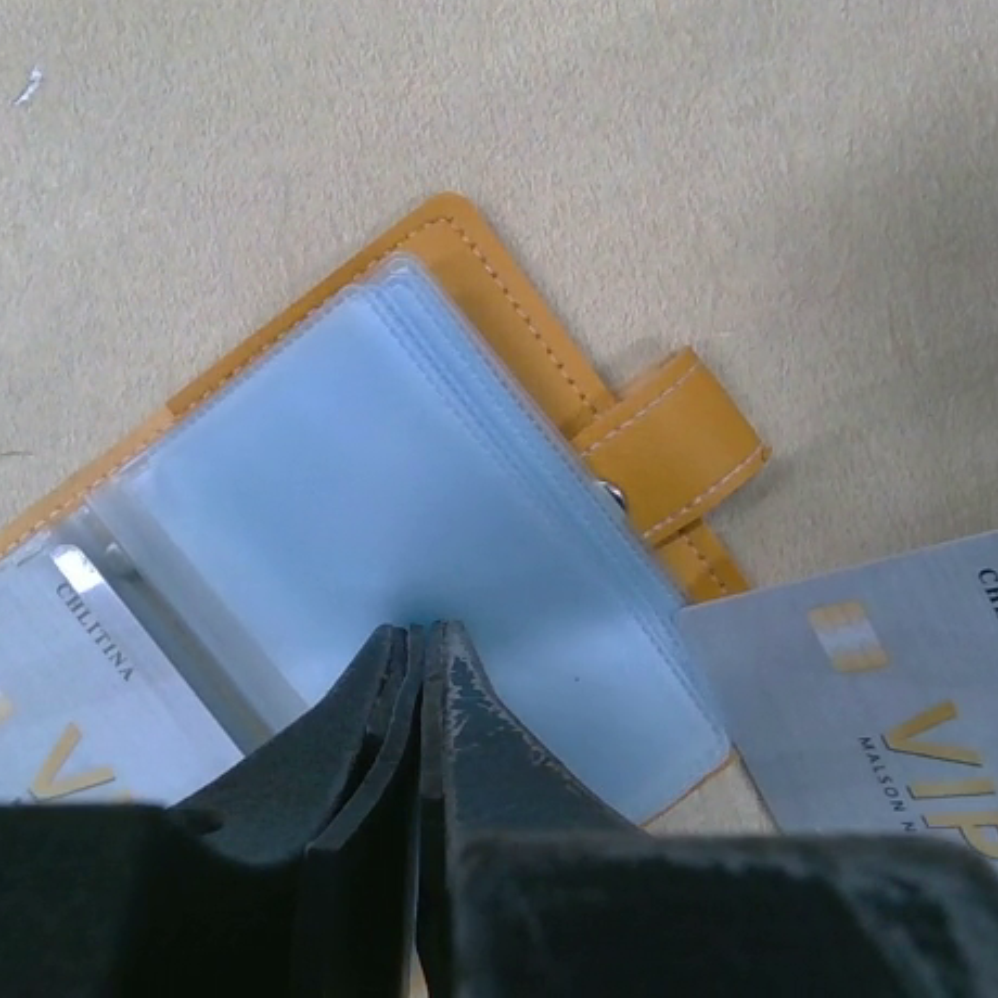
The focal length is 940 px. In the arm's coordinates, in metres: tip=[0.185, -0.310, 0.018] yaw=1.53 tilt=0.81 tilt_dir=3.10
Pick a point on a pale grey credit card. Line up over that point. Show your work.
Pale grey credit card: pixel (897, 682)
Where the gripper would land: (427, 635)
Error right in the image ≈ 0.068 m
Error up in the image ≈ -0.002 m
Image right, in the arm's axes = (cos(yaw), sin(yaw)) = (cos(1.53), sin(1.53)) = (0.041, 0.999)
Image up, in the arm's axes = (-sin(yaw), cos(yaw)) = (-0.999, 0.041)
Move = error right × image right + error up × image up = 0.068 × (0.041, 0.999) + (-0.002) × (-0.999, 0.041) = (0.005, 0.068) m
Target = tip + move = (0.185, -0.310) + (0.005, 0.068) = (0.190, -0.242) m
Distance to move = √(0.005² + 0.068²) = 0.068 m
Lined up to begin with (within 0.02 m)? 0.068 ≥ 0.02, so no
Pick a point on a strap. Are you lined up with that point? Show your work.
Strap: pixel (673, 445)
Where the gripper would land: (427, 635)
Error right in the image ≈ 0.039 m
Error up in the image ≈ 0.032 m
Image right, in the arm's axes = (cos(yaw), sin(yaw)) = (cos(1.53), sin(1.53)) = (0.041, 0.999)
Image up, in the arm's axes = (-sin(yaw), cos(yaw)) = (-0.999, 0.041)
Move = error right × image right + error up × image up = 0.039 × (0.041, 0.999) + 0.032 × (-0.999, 0.041) = (-0.030, 0.040) m
Target = tip + move = (0.185, -0.310) + (-0.030, 0.040) = (0.155, -0.270) m
Distance to move = √((-0.030)² + 0.040²) = 0.050 m
Lined up (within 0.02 m)? 0.050 ≥ 0.02, so no
